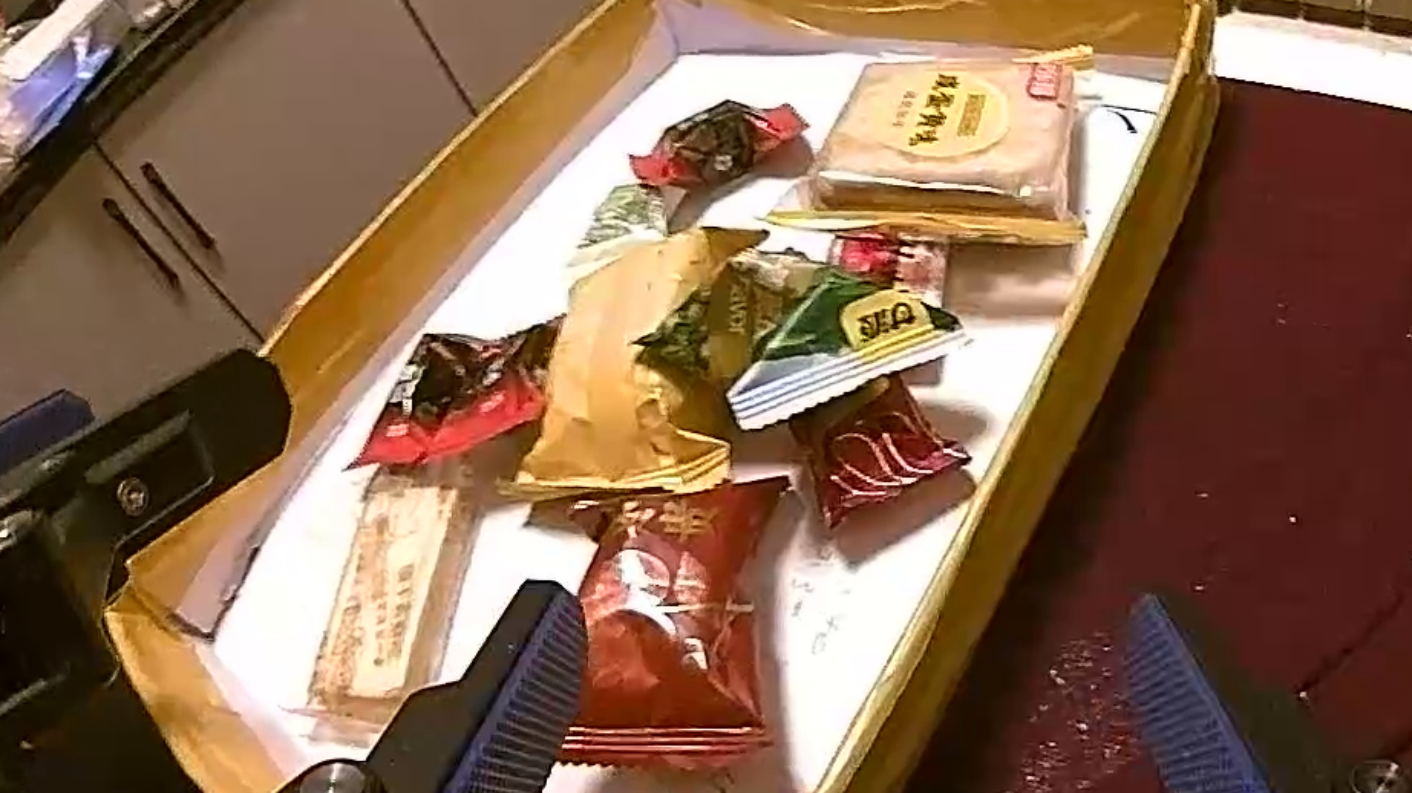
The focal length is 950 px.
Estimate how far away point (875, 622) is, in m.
0.195
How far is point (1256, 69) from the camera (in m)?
0.279
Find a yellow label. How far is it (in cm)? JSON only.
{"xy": [948, 114], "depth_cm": 26.2}
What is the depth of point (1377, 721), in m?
0.151
